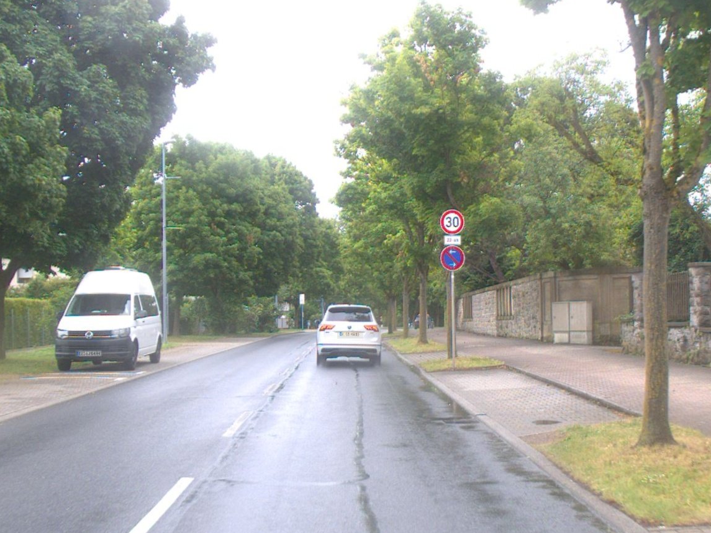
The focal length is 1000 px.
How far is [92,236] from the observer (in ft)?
91.3

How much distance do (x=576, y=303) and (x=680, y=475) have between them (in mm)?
27337

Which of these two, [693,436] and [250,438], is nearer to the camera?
[693,436]

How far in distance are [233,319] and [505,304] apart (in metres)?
28.7

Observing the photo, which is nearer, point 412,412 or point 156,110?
point 412,412

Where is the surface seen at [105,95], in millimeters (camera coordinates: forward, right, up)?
(25414, -6270, 4086)

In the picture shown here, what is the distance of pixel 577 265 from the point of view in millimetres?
35400

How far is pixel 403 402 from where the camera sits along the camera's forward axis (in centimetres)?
1634

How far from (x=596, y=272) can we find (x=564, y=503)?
27926 millimetres

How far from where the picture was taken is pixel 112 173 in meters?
26.5

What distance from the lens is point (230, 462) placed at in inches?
394

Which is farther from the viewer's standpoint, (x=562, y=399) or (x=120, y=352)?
(x=120, y=352)

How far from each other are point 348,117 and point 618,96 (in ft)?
24.4

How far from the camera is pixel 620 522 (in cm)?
710

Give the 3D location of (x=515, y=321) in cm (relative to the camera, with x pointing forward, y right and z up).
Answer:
(4379, 698, -228)

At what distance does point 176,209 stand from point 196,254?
92.2 inches

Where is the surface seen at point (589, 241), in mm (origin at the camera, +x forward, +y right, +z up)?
(34307, 8016, 808)

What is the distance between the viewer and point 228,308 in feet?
203

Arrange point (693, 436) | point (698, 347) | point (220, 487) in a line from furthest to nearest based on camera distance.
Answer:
point (698, 347) > point (693, 436) > point (220, 487)

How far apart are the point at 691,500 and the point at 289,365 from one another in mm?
19472

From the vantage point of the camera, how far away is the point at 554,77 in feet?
85.4

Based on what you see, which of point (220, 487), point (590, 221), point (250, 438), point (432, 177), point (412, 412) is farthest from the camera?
point (590, 221)

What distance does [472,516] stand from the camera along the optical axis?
7537mm
